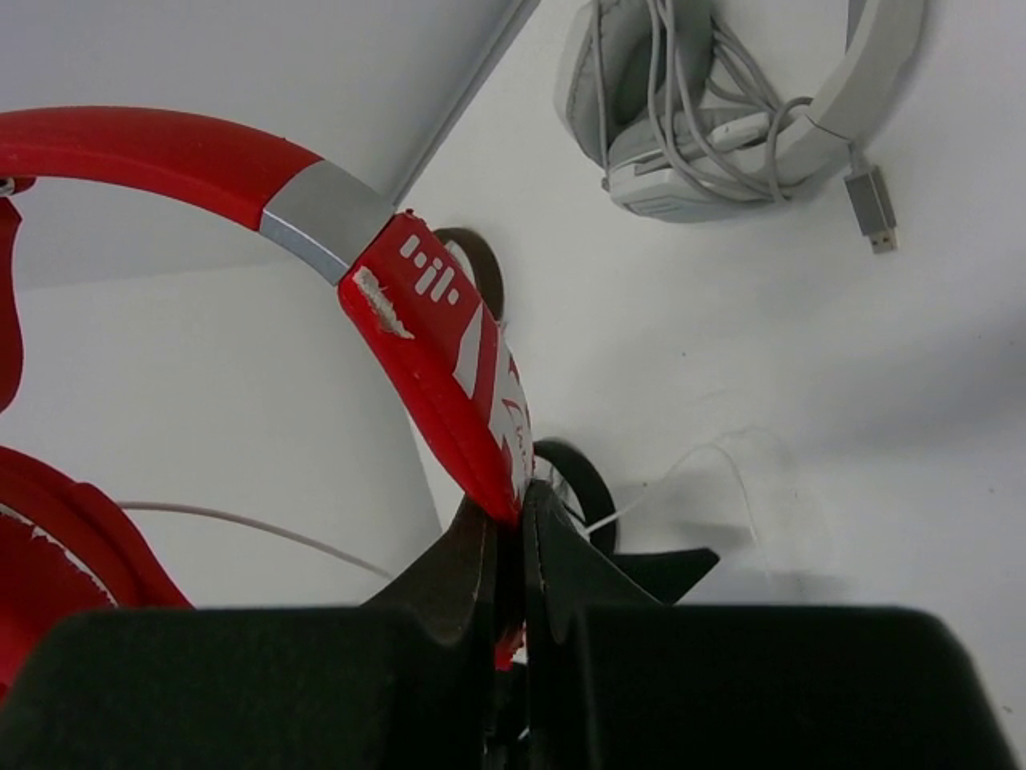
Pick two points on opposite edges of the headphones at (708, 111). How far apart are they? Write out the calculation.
Real size: about 18.8 cm
Endpoints: (557, 111), (882, 111)
Size in the image = 882 - 557 = 325 px
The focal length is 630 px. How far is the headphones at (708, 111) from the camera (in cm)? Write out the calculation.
Distance from the camera = focal length * real size / size in the image = 630 * 18.8 / 325 = 36.4 cm
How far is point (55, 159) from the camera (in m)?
0.090
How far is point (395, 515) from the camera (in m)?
1.081
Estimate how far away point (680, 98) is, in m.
0.349
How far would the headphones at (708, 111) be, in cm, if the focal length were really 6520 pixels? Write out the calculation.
Distance from the camera = focal length * real size / size in the image = 6520 * 18.8 / 325 = 377.2 cm
